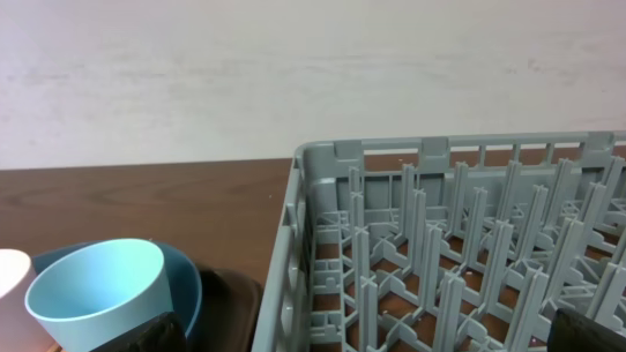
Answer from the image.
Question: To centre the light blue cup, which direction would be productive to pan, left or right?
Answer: Left

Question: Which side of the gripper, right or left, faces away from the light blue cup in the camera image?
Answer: Right

